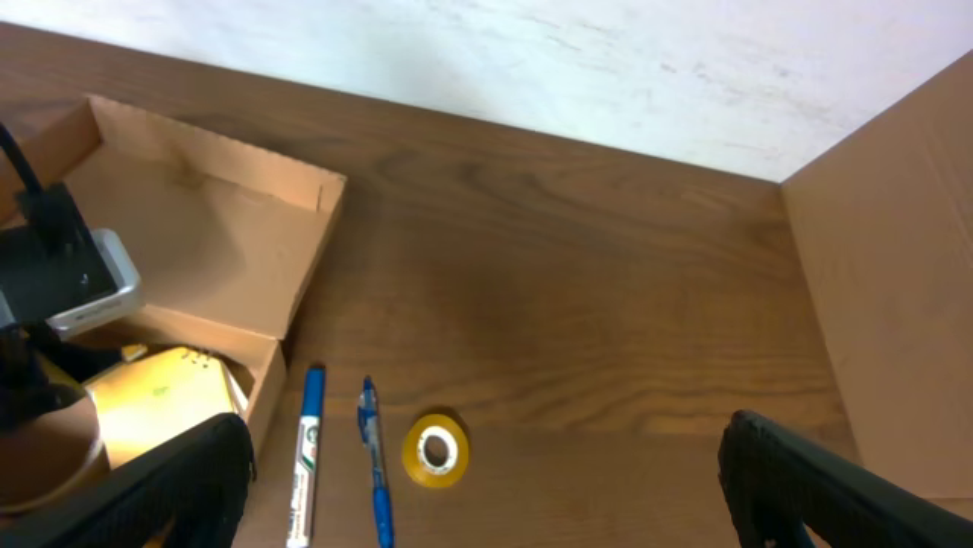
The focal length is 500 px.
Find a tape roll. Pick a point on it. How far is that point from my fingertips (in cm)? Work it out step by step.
Where the fingertips would meet: at (481, 453), depth ≈ 9.5 cm
Tape roll: at (434, 472), depth ≈ 39.9 cm
Ahead = object depth − fingertip depth = 39.9 − 9.5 = 30.4 cm
Right of the fingertips ≈ -3.9 cm
Down from the fingertips ≈ 12.8 cm
Straight-line distance = √(ahead² + right² + down²) = √(30.4² + (-3.9)² + 12.8²) = 33.2 cm
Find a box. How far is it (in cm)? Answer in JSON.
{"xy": [218, 207], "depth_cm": 38.3}
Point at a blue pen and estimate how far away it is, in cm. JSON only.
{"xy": [367, 401], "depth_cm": 41.8}
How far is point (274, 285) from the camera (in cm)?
36.0
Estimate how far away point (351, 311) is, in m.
0.451
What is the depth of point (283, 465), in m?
0.384
